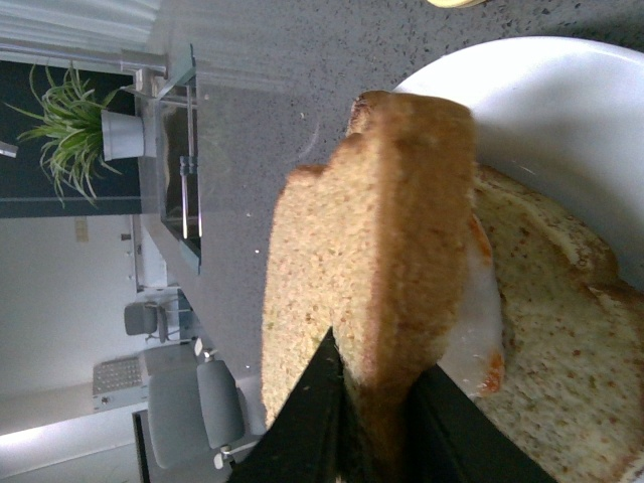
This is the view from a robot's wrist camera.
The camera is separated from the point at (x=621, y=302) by 10.1 cm.
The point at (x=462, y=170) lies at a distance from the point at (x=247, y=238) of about 42.3 cm.
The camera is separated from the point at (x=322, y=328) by 10.0 cm.
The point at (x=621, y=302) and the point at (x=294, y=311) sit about 9.1 cm from each other.
